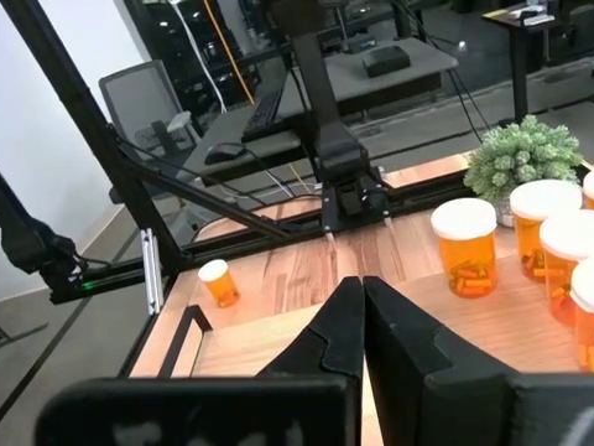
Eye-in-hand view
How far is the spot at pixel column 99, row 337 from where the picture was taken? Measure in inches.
It's roughly 93.0 inches from the lens.

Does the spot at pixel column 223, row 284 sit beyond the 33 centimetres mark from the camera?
yes

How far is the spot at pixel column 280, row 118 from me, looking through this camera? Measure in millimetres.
The spot at pixel column 280, row 118 sits about 1101 millimetres away.

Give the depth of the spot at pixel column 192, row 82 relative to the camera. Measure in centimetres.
Roughly 367.1 centimetres.

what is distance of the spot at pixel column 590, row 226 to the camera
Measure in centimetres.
Estimated at 23.1 centimetres.

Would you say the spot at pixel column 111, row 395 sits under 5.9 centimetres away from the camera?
yes

